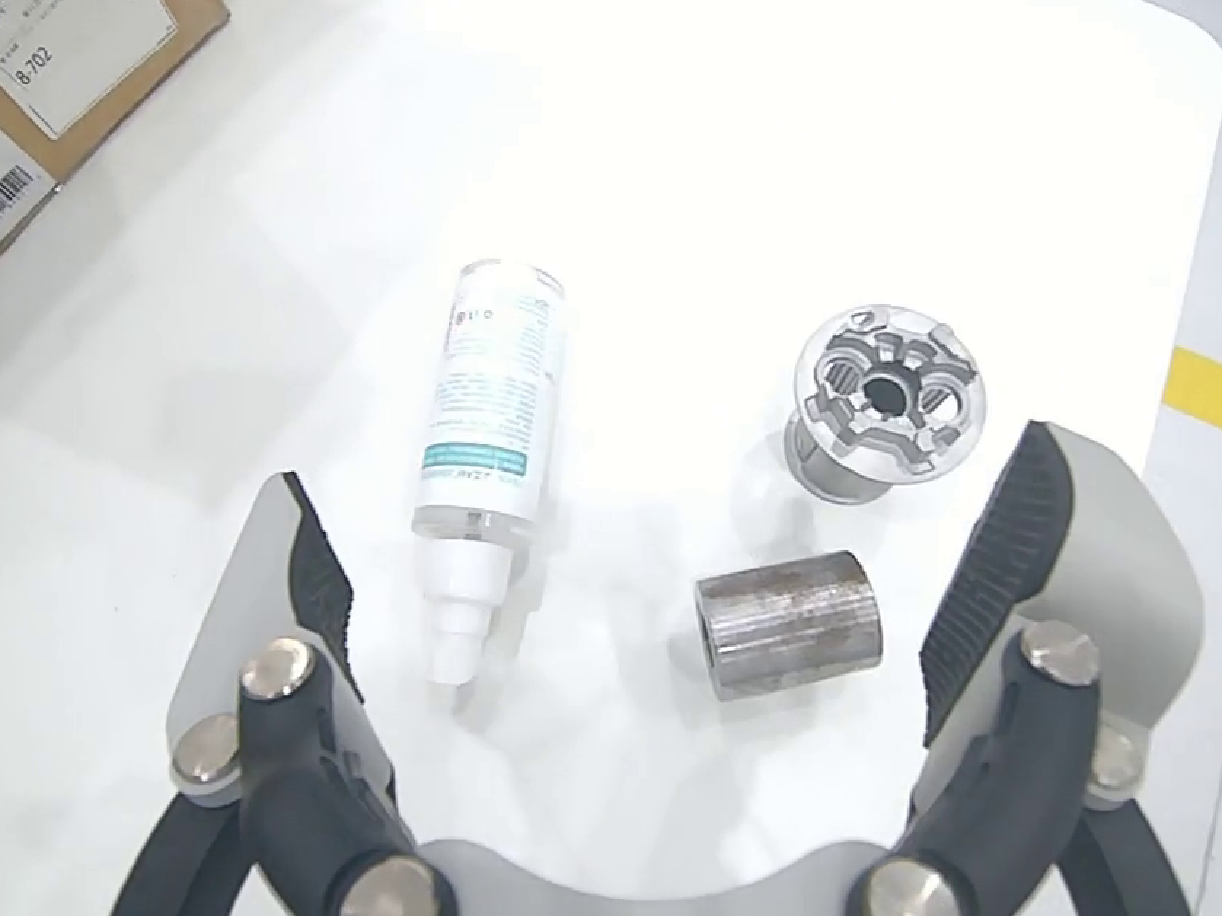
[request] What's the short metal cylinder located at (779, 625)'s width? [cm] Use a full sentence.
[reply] A gripper closing on the short metal cylinder located at (779, 625) needs an opening of about 3.5 cm.
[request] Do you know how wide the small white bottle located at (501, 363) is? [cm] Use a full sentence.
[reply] The small white bottle located at (501, 363) is approximately 3.7 cm in width.
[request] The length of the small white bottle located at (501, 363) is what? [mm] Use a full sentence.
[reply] From one end to the other, the small white bottle located at (501, 363) is roughly 134 mm.
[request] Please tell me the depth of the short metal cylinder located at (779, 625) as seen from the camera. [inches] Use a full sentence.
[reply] The camera is separated from the short metal cylinder located at (779, 625) by 8.1 in.
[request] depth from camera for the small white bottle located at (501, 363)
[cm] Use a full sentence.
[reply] The small white bottle located at (501, 363) lies at roughly 22.4 cm from the camera.
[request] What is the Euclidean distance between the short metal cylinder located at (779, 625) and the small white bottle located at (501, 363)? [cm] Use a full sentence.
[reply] In the real scene, the short metal cylinder located at (779, 625) and the small white bottle located at (501, 363) are separated by 11.7 cm, point to point.
